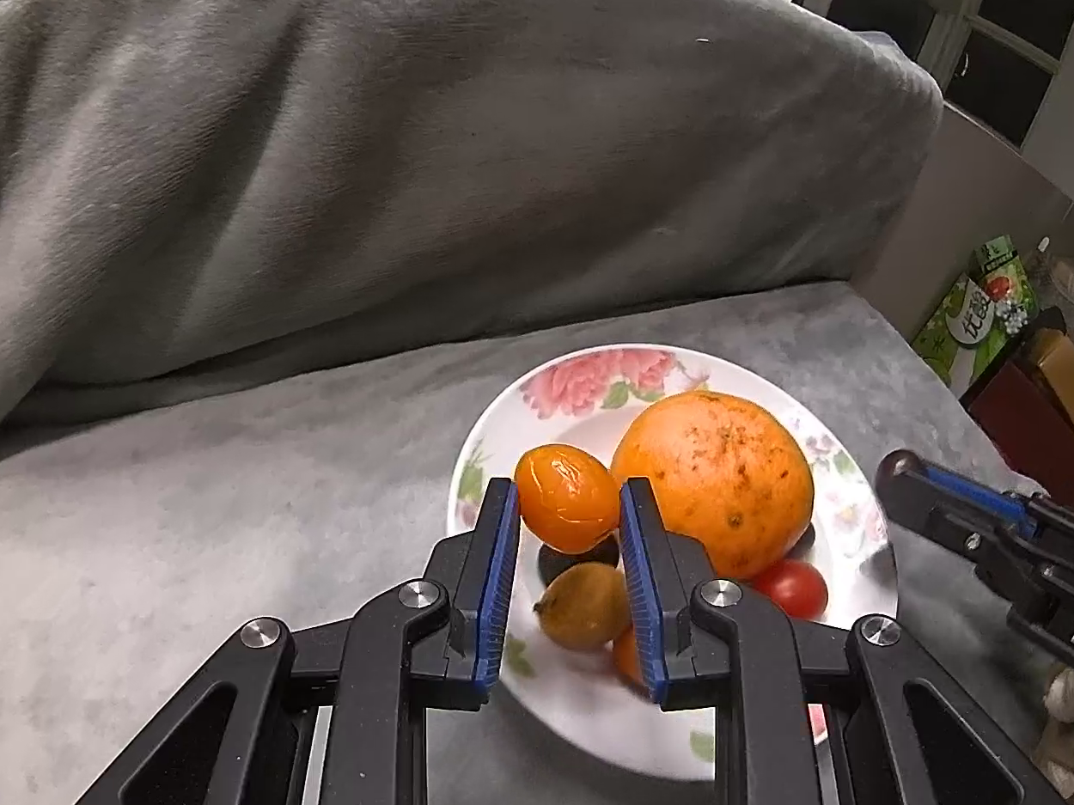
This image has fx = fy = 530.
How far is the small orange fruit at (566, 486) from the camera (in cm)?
13.0
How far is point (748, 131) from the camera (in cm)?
24.7
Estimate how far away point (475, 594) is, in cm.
8.0
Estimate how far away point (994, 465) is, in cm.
27.7
